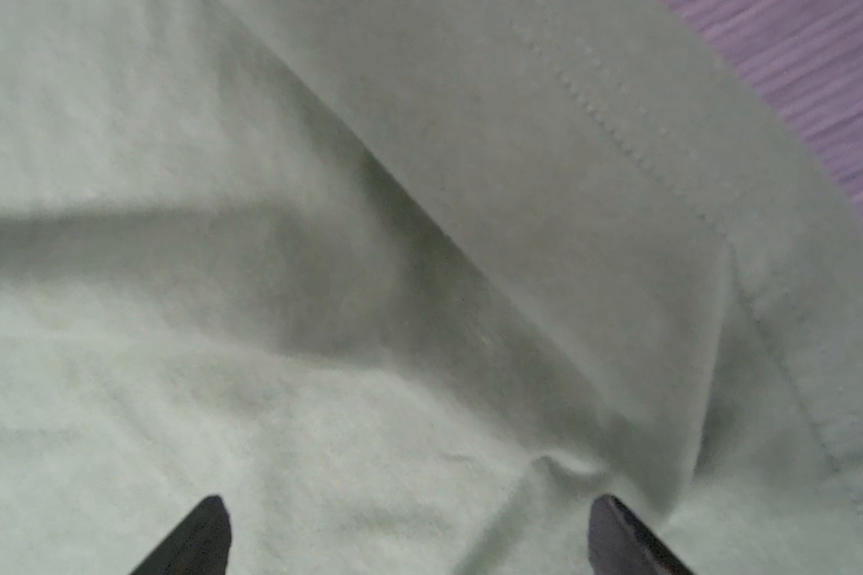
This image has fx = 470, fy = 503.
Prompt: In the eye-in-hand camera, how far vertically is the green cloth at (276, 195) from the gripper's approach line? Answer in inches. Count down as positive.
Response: -2.0

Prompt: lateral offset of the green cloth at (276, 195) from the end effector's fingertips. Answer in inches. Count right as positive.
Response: -1.2

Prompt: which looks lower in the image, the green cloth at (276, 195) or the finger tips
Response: the finger tips

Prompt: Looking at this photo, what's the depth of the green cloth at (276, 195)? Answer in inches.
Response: 4.1

